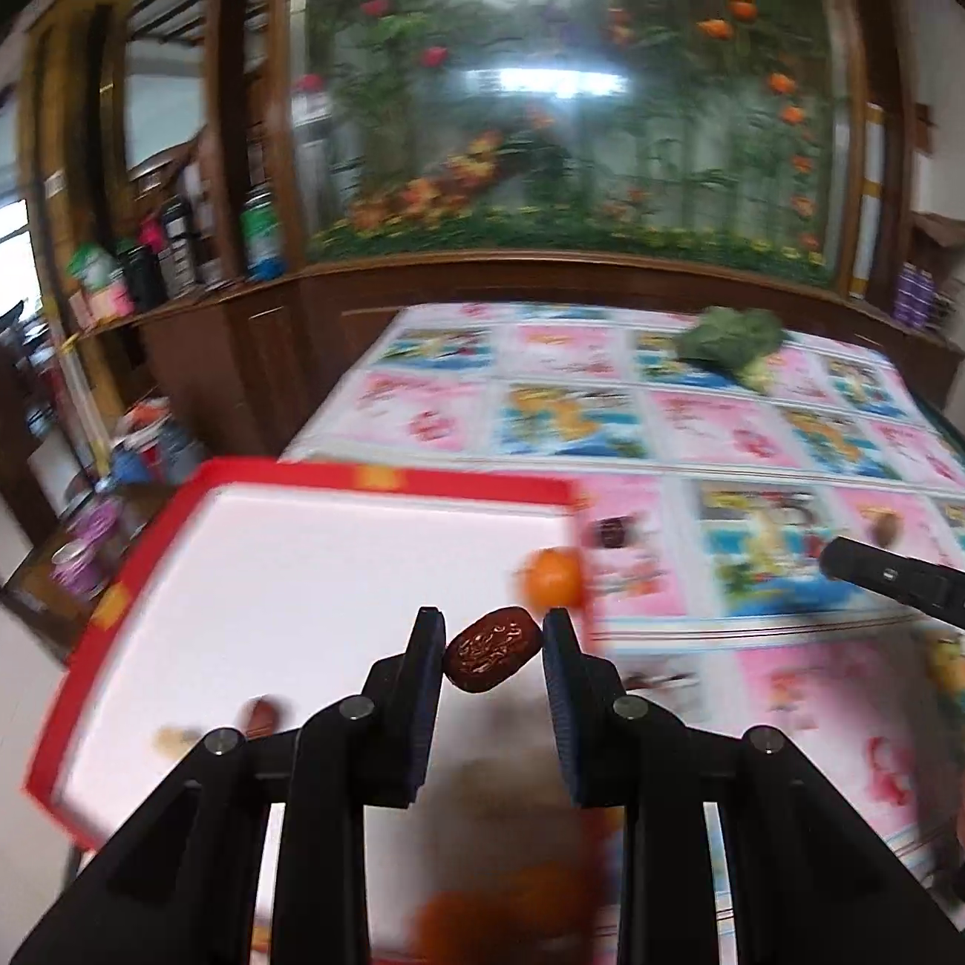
(1) Across the image, toward the red-rimmed white tray at (321, 571), which way does the wrinkled dark-red date at (491, 648) need to go? Left or right?
Solution: left
(2) Versus the red-rimmed white tray at (321, 571), is the wrinkled dark-red date at (491, 648) closer or farther in camera depth?
Solution: closer
